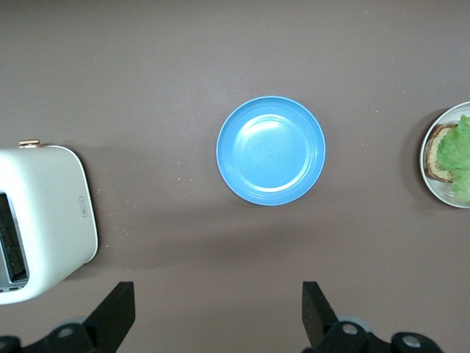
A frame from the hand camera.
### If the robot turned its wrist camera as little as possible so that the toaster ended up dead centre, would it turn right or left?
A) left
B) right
A) left

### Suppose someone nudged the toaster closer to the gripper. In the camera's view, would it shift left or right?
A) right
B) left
A) right

